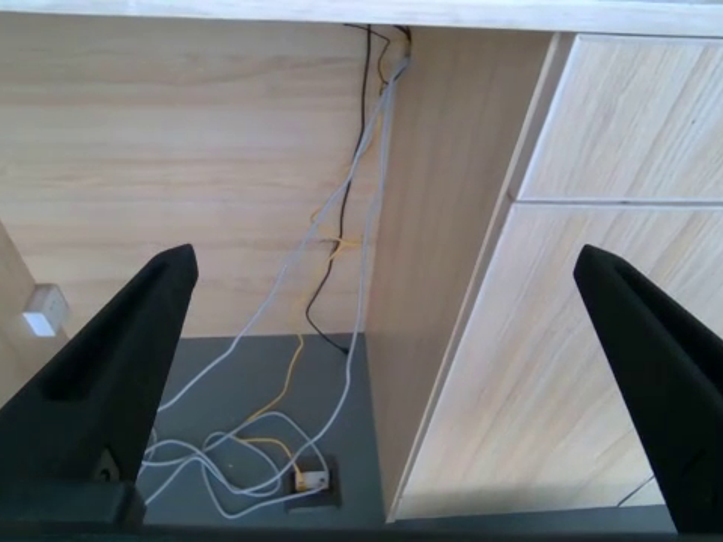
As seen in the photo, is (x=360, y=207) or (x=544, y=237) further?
(x=360, y=207)

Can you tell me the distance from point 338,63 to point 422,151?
0.26 metres

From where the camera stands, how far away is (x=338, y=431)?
1.11 metres

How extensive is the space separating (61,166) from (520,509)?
3.305 ft

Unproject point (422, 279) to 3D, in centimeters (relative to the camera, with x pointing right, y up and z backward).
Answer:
(7.8, -1.2, -65.1)

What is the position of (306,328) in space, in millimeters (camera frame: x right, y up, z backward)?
(-136, -147, -1255)

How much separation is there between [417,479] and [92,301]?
0.83 m

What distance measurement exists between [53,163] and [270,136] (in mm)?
389

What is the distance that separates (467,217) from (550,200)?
94 mm

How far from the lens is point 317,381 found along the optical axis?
117.8cm

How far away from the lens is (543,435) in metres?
0.68

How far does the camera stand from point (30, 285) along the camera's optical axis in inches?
41.15

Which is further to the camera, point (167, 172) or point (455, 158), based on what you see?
point (167, 172)

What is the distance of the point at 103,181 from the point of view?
0.93 m

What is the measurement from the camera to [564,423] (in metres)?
0.66

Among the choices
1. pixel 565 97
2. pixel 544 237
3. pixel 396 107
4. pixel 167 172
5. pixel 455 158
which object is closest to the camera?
pixel 565 97

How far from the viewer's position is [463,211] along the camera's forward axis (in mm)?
488

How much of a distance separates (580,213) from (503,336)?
0.16 metres

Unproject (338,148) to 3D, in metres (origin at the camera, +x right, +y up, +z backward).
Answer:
(-0.041, 0.216, -0.908)

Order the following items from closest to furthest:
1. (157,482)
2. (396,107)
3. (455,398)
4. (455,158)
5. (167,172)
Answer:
(455,158), (455,398), (396,107), (167,172), (157,482)

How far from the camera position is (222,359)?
1.20 meters

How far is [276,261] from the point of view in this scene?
1091 mm
